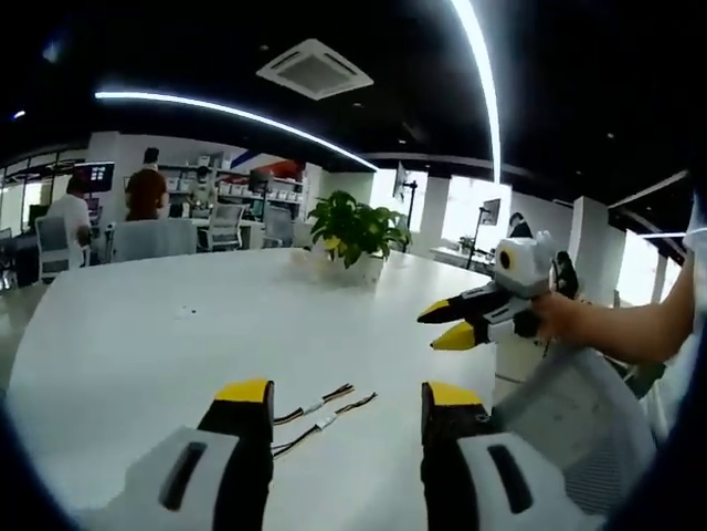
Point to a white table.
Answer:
(144, 333)

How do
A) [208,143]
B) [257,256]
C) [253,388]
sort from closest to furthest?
[253,388] < [257,256] < [208,143]

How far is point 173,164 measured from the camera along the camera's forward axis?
350.0 centimetres

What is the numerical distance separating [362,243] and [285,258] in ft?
1.638

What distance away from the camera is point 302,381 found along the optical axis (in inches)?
12.62

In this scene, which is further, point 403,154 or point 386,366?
point 403,154

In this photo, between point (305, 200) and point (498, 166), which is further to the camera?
point (305, 200)

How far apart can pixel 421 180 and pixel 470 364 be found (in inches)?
234.76

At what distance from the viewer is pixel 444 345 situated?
0.808ft

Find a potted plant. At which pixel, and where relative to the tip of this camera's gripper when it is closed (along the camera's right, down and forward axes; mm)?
[351, 237], offset (8, -181, 660)

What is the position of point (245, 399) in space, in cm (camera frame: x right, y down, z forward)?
(-3.9, 4.7, 7.3)

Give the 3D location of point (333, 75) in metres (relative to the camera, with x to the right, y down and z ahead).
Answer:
(-0.189, -2.192, 1.851)

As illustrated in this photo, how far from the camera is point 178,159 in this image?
3.608 meters

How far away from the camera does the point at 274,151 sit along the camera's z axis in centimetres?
543.4

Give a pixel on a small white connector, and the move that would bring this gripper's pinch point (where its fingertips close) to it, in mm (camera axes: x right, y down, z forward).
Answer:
(323, 422), offset (-31, 129, 122)

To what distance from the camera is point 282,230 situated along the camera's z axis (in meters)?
3.073

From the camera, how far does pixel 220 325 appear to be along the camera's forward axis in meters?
0.417

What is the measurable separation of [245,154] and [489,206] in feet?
18.373

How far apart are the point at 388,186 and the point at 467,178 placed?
2157 mm

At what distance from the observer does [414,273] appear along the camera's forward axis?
4.146ft
